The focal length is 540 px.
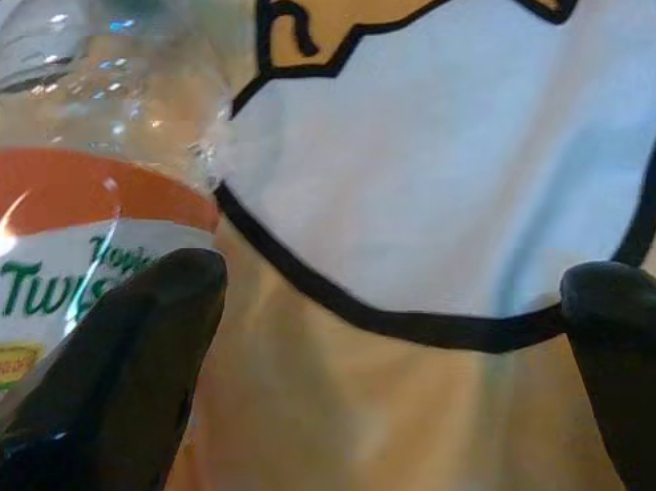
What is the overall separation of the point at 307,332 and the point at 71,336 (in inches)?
2.00

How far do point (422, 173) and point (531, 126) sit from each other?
0.029 metres

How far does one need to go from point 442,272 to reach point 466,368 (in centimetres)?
2.1

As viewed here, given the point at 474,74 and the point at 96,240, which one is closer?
the point at 96,240

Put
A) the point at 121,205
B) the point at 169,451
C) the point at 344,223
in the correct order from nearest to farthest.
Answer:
the point at 169,451 < the point at 121,205 < the point at 344,223

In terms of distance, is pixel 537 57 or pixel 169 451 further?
pixel 537 57

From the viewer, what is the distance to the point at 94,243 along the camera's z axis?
0.099 metres

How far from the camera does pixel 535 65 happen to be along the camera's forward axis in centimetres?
13.7

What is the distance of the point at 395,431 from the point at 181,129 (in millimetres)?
78

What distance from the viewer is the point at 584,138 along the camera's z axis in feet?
0.404

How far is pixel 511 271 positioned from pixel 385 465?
0.046 metres

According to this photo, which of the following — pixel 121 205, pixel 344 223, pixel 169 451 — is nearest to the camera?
pixel 169 451

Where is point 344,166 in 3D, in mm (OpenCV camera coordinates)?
(4, -19, 131)

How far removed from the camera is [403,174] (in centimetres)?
12.8

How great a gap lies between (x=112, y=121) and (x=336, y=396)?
0.073 metres

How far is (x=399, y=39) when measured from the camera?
151 mm

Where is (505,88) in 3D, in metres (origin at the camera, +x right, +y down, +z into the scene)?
(0.046, -0.041, 0.135)

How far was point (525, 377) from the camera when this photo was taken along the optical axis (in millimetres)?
100

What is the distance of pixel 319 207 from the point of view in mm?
126

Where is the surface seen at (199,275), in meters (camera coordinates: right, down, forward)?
(-0.023, 0.005, 0.097)

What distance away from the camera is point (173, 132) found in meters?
0.119

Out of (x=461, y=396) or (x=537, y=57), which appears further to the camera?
(x=537, y=57)

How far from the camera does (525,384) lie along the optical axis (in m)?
0.100
